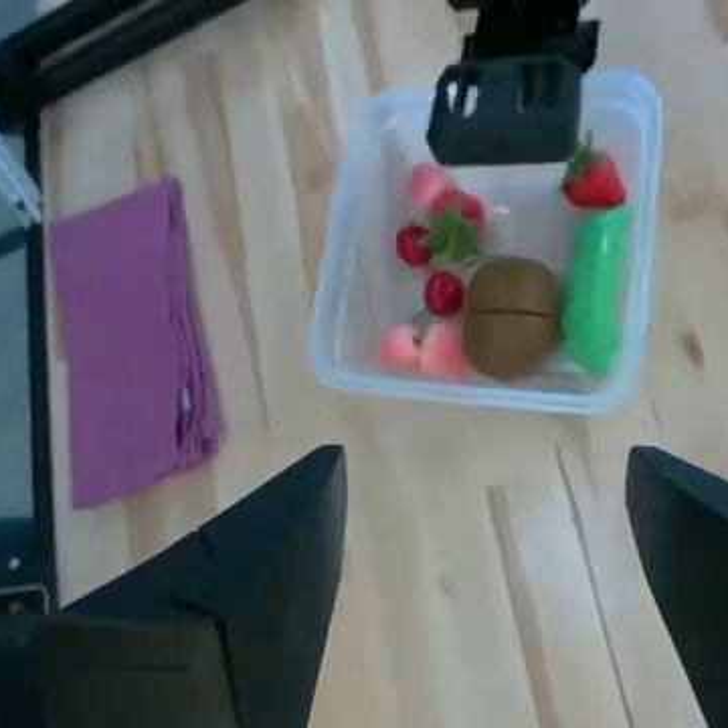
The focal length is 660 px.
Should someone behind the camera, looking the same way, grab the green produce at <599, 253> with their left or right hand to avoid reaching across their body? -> Right
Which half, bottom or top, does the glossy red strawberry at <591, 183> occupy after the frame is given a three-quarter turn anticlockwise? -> Bottom
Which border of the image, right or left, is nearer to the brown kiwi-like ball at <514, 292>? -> Right
